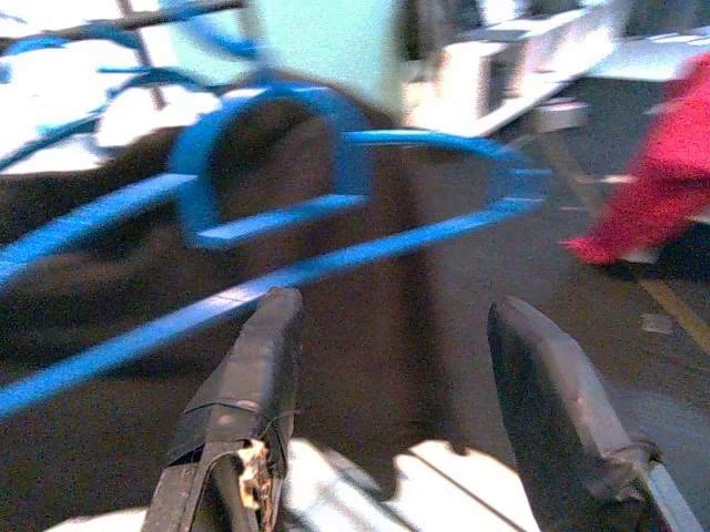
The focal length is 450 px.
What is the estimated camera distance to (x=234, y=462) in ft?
0.206

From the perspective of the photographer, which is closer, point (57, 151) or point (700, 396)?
point (57, 151)

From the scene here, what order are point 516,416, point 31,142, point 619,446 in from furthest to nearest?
point 31,142 > point 516,416 > point 619,446

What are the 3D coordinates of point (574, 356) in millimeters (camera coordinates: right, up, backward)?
(37, -16, -76)

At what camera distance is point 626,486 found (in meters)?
0.060

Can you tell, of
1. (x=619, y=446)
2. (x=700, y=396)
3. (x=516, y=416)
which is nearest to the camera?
(x=619, y=446)

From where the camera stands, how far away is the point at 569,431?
68mm

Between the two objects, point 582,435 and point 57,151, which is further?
point 57,151

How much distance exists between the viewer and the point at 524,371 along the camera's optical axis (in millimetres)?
82

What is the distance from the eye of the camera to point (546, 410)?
74 mm

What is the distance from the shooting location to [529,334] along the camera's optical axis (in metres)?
0.084

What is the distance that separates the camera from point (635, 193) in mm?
1033

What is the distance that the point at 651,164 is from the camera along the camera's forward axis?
3.203 ft

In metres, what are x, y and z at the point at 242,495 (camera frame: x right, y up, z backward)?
(-0.016, -0.032, -0.062)

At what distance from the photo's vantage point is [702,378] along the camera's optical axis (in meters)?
0.928

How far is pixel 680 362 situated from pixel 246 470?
1164 mm

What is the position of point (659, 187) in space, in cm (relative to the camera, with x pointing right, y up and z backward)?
(66.9, 16.4, -98.1)

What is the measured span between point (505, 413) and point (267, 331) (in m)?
0.050

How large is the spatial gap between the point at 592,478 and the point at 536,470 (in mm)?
13

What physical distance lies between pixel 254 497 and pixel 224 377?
19 millimetres

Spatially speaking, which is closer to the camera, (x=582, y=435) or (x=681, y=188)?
(x=582, y=435)
